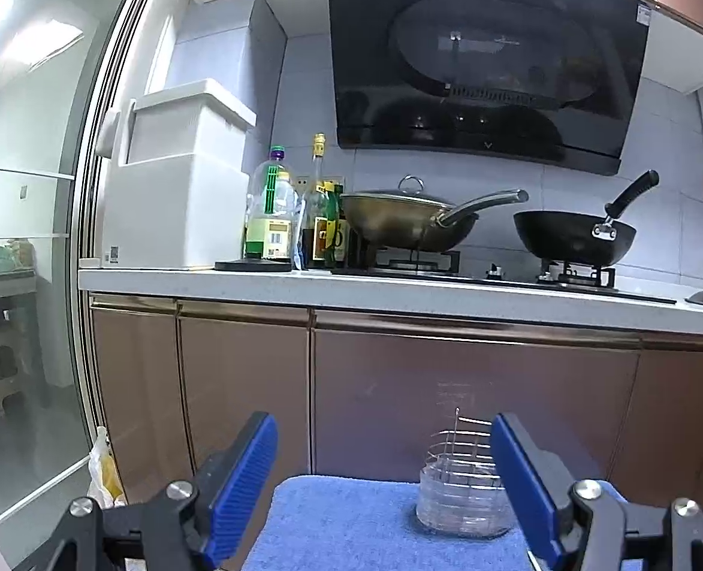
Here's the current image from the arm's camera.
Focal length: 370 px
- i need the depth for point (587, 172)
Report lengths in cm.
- Somewhere near 96.2 centimetres.
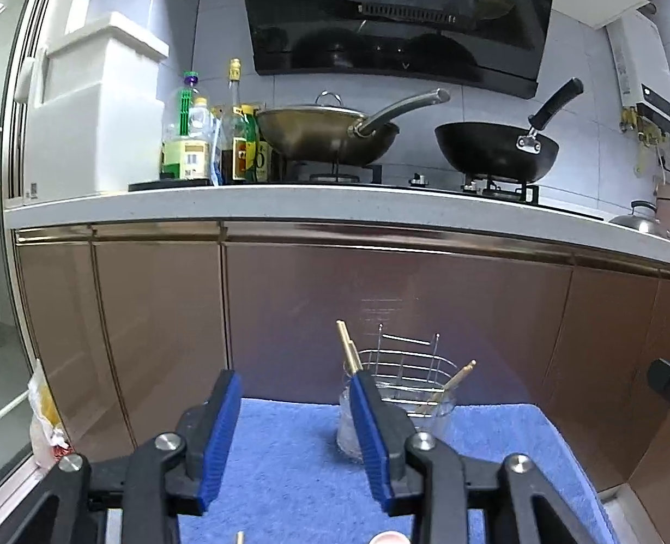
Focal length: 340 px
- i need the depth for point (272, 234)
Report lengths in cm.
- Somewhere near 45.5 centimetres.
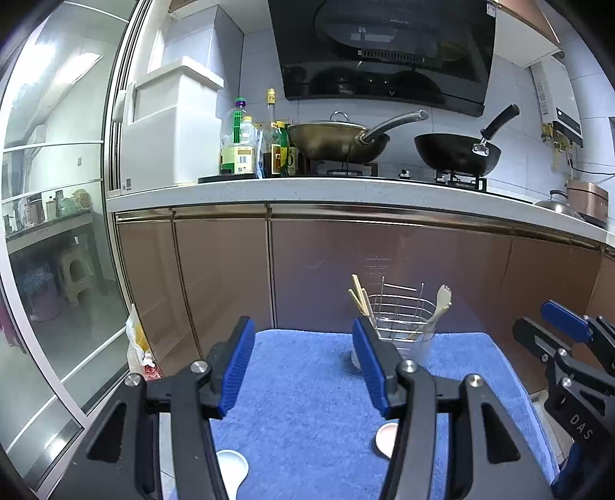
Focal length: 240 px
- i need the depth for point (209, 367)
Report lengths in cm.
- Somewhere near 7.3 centimetres.
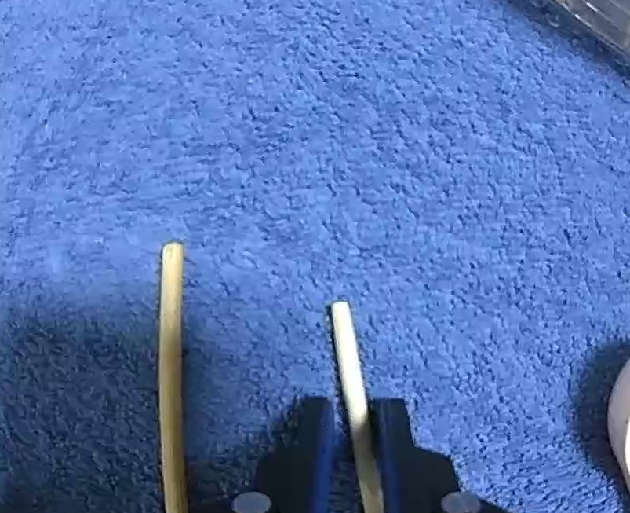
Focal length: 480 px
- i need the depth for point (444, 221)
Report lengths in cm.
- Somewhere near 14.1 centimetres.
